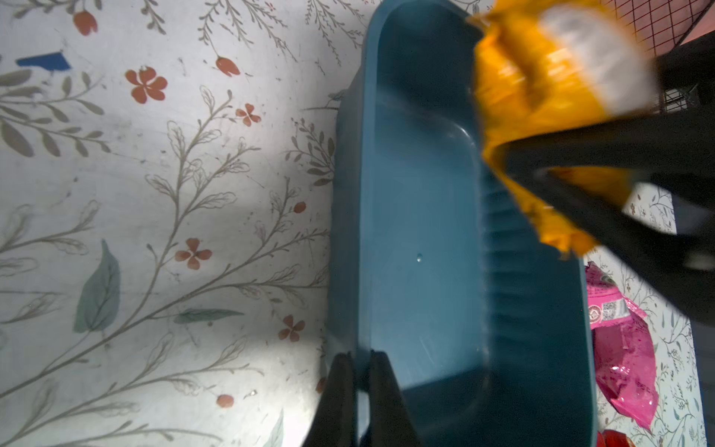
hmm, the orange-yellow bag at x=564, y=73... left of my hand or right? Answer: right
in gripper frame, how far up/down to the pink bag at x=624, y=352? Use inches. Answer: down: 5
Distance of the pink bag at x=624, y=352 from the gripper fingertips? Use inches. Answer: 12
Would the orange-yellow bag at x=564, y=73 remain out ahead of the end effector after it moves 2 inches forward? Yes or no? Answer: No.
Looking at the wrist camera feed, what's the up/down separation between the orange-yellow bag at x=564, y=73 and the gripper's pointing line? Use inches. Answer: up: 4
